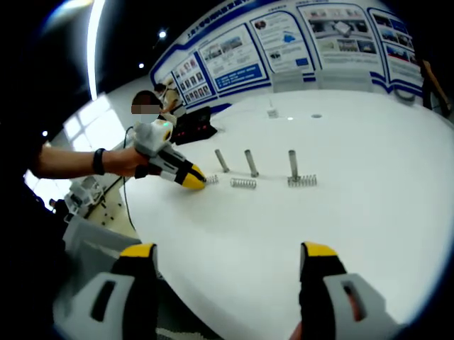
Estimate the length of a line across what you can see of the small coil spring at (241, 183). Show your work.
Physical size ≈ 5.2 cm
Endpoints: (230, 183), (256, 183)
Apparent size = 256 − 230 = 26 px
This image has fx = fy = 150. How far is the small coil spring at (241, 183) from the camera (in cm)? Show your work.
Distance = focal length × physical size / apparent size = 150 × 5.2 / 26 = 30.0 cm
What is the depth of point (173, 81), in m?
3.019
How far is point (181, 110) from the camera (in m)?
2.299
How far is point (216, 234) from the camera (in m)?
0.220
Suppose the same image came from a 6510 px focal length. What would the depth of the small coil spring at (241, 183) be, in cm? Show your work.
Distance = focal length × physical size / apparent size = 6510 × 5.2 / 26 = 1302.0 cm
